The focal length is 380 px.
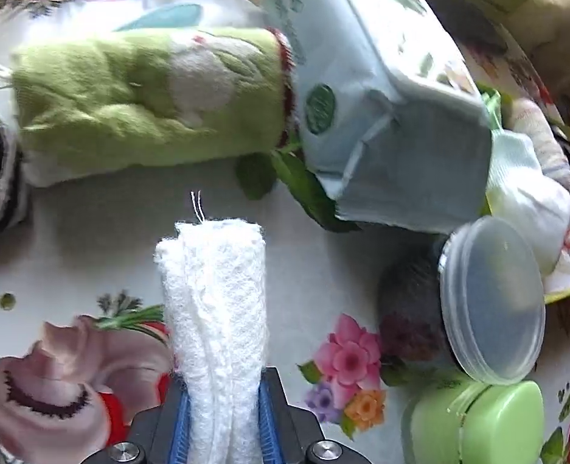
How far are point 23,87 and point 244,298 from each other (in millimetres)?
105

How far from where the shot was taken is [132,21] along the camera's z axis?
14.0 centimetres

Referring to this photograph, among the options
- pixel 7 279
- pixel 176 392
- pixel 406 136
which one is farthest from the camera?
pixel 406 136

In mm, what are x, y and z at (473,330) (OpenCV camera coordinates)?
(71, 33, 123)

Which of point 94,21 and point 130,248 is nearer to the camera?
point 130,248

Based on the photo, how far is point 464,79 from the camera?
16.1cm

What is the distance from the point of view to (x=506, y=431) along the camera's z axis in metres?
0.119

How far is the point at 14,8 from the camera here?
15.6 centimetres

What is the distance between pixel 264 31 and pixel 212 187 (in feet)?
0.247

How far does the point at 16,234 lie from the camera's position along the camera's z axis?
0.126 meters

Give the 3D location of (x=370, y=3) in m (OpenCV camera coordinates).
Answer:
(0.046, -0.112, 0.155)

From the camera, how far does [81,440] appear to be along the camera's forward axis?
112mm

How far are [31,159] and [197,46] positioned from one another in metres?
0.076

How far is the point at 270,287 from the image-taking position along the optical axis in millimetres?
161

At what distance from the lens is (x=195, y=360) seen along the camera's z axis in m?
0.099

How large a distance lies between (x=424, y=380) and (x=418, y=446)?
1.32 inches

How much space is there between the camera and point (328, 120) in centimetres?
16.1

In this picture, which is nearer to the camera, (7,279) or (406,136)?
(7,279)

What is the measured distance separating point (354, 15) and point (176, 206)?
122mm

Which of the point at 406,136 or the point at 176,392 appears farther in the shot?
the point at 406,136

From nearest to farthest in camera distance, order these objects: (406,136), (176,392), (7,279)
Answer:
(176,392) < (7,279) < (406,136)

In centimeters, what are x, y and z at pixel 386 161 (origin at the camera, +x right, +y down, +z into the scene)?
(4.4, -3.0, 15.5)

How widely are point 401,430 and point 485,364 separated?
0.227 feet
